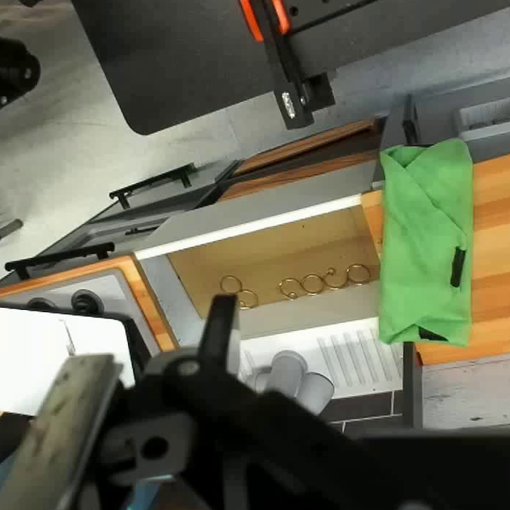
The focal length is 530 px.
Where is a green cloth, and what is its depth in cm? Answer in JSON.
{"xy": [430, 172], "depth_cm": 58.6}
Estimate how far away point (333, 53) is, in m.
0.451
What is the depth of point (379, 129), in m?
1.002
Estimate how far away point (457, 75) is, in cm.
106.3
